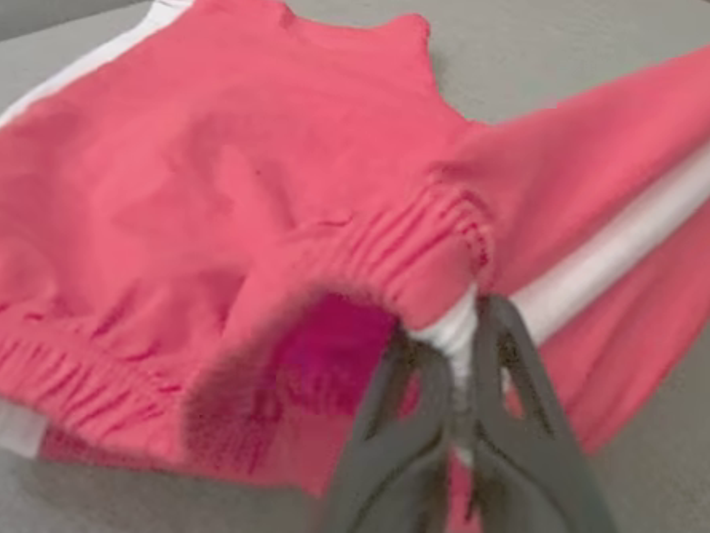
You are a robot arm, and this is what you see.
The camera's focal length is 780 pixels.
Input: What's the z-distance of the point at (90, 64) from the camera? [centimetres] Format: JSON
Output: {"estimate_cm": 36.2}
Input: For the point at (66, 112) and the point at (40, 179), whose distance to the camera is larger? Format: JSON
Output: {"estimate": "point at (66, 112)"}
Input: What's the distance to the point at (602, 153) from the camera position? [centimetres] Format: JSON
Output: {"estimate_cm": 13.0}
Input: How far does the point at (165, 323) lie from the point of view of this shot? [centimetres] Format: JSON
Output: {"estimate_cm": 18.6}
Input: Verify: the point at (533, 153) has smaller depth from the camera than the point at (31, 490). Format: JSON
Output: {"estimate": true}
Input: What's the spatial distance between the point at (31, 490) and the point at (165, 323)? [centimetres] Format: JSON
Output: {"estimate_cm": 6.2}
Input: Q: distance between the point at (66, 112) and the point at (40, 179)? [centimetres] Format: JSON
Output: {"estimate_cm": 5.7}
